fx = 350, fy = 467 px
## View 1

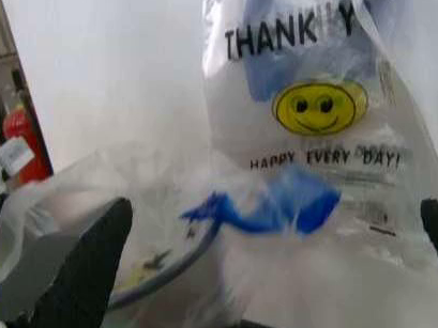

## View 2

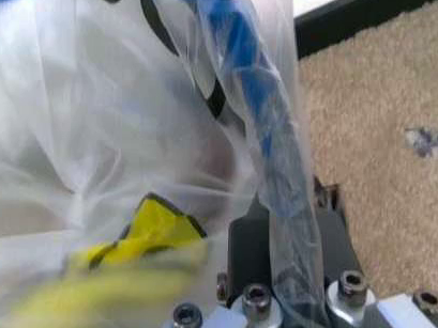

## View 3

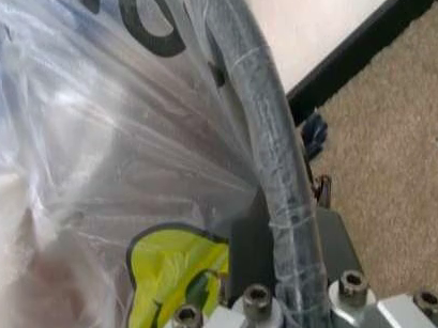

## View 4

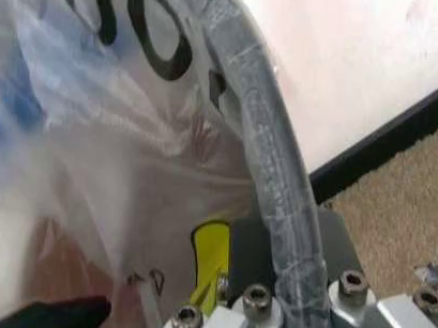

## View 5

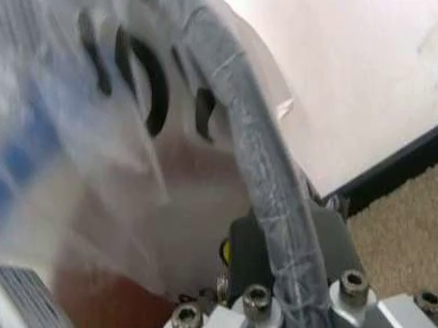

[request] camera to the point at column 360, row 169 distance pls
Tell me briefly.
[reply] The point at column 360, row 169 sits about 0.494 m away.
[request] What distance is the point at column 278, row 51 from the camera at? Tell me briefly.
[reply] Estimated at 0.401 m.
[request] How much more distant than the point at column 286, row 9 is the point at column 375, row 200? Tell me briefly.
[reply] Around 0.132 m, I think.
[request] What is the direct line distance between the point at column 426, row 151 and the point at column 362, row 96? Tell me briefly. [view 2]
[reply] Around 0.094 m, point to point.
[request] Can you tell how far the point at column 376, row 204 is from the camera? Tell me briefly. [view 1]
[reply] 0.450 m.
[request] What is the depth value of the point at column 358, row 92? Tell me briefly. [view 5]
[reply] It's roughly 0.436 m from the lens.
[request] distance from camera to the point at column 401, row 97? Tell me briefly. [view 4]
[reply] It's about 0.460 m away.
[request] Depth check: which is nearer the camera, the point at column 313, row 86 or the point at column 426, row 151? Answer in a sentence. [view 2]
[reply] It looks like the point at column 426, row 151 is nearer.
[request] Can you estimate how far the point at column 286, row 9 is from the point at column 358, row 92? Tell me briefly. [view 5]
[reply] About 0.130 m, straight-line.
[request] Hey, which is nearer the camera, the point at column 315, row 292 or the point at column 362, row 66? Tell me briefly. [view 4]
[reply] I'd say the point at column 315, row 292.
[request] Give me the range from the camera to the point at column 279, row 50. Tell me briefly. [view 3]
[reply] It's roughly 0.461 m from the lens.
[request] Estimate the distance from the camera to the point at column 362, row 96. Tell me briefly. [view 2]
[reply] Roughly 0.433 m.
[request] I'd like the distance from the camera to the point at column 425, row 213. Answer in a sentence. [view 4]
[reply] The camera is 0.433 m from the point at column 425, row 213.
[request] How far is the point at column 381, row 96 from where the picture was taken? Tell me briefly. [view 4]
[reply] Approximately 0.455 m.
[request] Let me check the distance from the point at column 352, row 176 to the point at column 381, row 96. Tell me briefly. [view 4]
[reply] My estimate is 0.098 m.
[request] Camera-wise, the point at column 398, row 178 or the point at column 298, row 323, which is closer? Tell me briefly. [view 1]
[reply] The point at column 398, row 178, it seems.
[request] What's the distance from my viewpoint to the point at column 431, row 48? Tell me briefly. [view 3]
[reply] About 0.435 m.
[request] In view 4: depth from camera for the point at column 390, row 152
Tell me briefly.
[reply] Roughly 0.493 m from the viewpoint.
